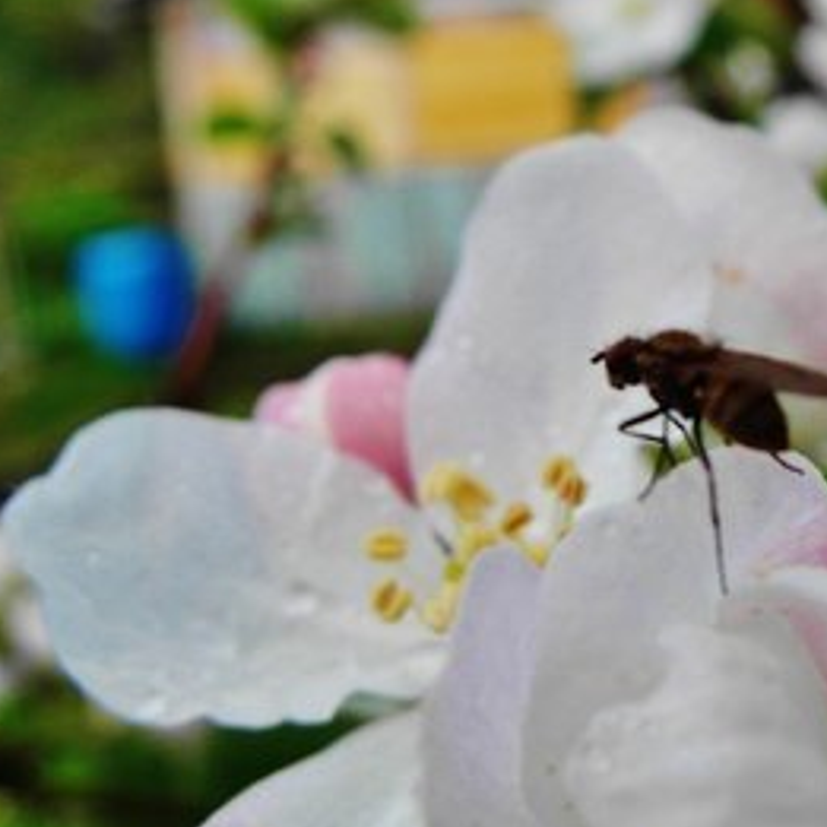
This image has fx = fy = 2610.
Operator: Where along the depth axis is the pink-tinged petal at pixel [220, 571], counting from the camera?
A: 7.4 centimetres
B: 12.3 centimetres
Robot: B
Operator: Depth reading at point [378, 407]?
A: 12.5 centimetres
B: 18.7 centimetres
Robot: A
Operator: Looking at this photo, what's the depth of point [286, 670]?
A: 12.3 centimetres
B: 7.2 centimetres
Robot: A
Operator: i need the depth for point [758, 258]
A: 20.2 centimetres
B: 33.2 centimetres
C: 12.3 centimetres
Robot: C
Operator: please estimate depth for point [793, 806]
A: 10.4 centimetres
B: 3.7 centimetres
C: 6.2 centimetres
D: 2.2 centimetres
Robot: A
Operator: Find the distance between point [793, 806] and the pink-tinged petal at pixel [220, 571].
A: 18.3 centimetres
B: 5.8 centimetres
C: 10.3 centimetres
D: 3.3 centimetres
Robot: D
Operator: If I drew a straight line from point [286, 670] to point [758, 258], how long would it be?
A: 1.7 centimetres
B: 8.9 centimetres
C: 3.0 centimetres
D: 5.1 centimetres
Robot: C
